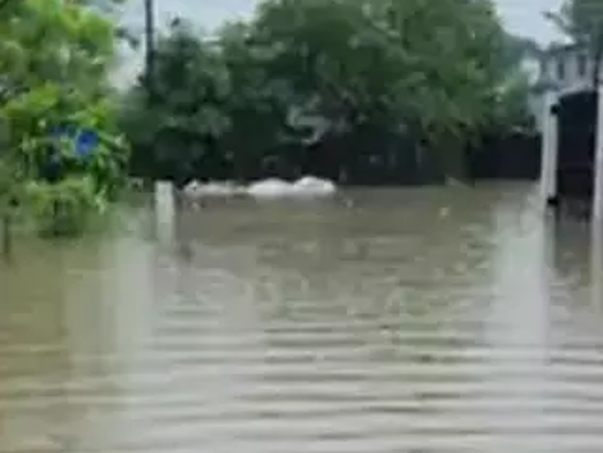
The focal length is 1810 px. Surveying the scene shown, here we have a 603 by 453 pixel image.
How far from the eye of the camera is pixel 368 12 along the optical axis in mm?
40665

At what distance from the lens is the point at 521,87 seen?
47.3 m

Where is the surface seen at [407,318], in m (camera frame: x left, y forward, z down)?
(-0.71, 12.14, 0.61)

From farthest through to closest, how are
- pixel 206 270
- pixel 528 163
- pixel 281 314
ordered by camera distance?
pixel 528 163 > pixel 206 270 > pixel 281 314

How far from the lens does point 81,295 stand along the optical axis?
534 inches

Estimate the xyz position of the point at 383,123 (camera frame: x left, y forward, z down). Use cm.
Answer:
(-188, 4151, -236)

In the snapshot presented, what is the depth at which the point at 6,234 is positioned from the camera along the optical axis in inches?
754

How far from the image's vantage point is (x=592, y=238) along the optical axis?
21278 mm

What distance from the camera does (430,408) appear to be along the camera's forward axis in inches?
320

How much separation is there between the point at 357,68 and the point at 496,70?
19.8 feet

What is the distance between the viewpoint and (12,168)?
22605 millimetres

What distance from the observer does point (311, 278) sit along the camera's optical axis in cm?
1539

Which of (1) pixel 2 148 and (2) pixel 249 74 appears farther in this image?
(2) pixel 249 74

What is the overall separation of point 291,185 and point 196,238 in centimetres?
1609

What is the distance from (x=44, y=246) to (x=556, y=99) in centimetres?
1294

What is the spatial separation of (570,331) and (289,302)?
2.54 m

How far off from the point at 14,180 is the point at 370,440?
1555 centimetres

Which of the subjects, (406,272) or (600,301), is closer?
(600,301)

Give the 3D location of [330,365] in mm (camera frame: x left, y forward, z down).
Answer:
(-155, 9613, 733)

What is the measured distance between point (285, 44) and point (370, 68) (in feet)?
6.50

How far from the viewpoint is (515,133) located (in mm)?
46087

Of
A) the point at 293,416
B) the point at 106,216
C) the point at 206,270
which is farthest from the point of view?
the point at 106,216

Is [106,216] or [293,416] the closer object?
[293,416]
